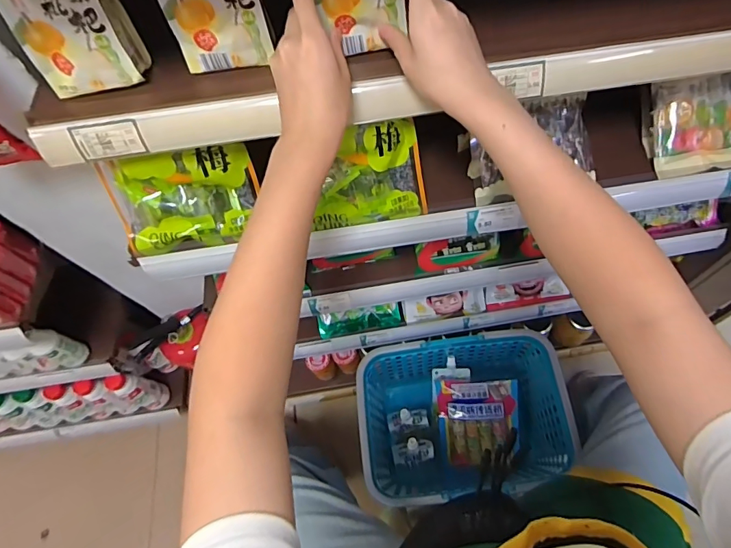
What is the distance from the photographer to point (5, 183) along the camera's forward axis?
66.4 cm

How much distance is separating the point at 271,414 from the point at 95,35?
36.3cm

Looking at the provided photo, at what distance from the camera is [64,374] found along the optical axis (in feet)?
3.154

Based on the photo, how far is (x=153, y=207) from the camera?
53.8 cm

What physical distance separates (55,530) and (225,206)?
1154 mm

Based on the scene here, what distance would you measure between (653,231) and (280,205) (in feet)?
2.114

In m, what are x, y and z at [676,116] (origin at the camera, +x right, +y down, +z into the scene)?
(0.398, -0.201, 0.535)

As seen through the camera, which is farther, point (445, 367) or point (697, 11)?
point (445, 367)

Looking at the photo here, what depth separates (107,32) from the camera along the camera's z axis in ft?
1.350

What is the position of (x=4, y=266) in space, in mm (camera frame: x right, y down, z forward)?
(-544, -12, 723)

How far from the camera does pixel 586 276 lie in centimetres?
35.1

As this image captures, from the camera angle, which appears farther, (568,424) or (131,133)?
(568,424)

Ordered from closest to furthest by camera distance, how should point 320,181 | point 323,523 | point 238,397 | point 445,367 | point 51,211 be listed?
point 238,397
point 320,181
point 323,523
point 51,211
point 445,367

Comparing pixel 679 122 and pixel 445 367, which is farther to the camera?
pixel 445 367

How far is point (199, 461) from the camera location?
12.56 inches

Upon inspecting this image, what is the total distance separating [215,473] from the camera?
1.022 feet

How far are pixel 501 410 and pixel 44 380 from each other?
3.107 ft

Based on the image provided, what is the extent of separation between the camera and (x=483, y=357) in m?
0.943

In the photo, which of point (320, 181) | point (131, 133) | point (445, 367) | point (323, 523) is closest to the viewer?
point (320, 181)

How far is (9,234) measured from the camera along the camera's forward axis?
748 mm

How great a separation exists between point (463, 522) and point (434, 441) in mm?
380

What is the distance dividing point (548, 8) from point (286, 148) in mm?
744

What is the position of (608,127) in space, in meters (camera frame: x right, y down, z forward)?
(0.355, -0.214, 0.618)
